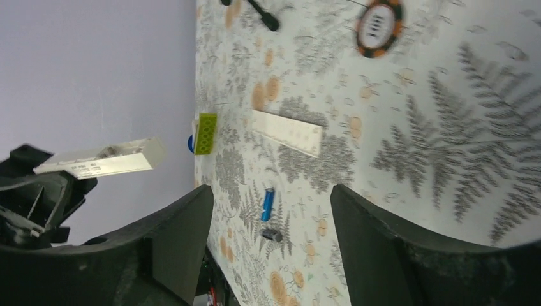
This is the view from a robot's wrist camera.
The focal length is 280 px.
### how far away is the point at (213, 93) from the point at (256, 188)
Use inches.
Approximately 9.9in

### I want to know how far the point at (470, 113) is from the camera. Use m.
Approximately 0.138m

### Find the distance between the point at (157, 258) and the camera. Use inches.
Approximately 3.1in

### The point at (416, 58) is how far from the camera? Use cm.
Approximately 16.2cm

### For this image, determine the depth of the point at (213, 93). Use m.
Approximately 0.540m

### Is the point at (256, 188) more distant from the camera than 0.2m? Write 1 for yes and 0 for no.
1

